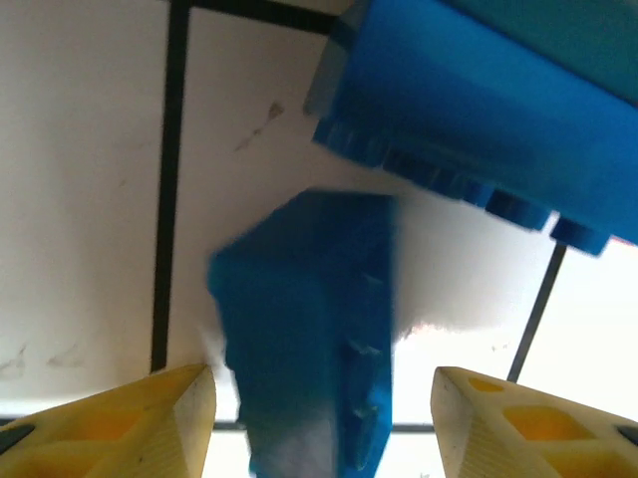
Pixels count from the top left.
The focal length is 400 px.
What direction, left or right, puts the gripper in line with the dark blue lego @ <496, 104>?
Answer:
right
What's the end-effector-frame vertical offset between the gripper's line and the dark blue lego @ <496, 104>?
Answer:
2.6 inches up
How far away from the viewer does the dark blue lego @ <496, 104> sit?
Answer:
2.2 inches
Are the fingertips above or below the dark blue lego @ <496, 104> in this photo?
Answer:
below
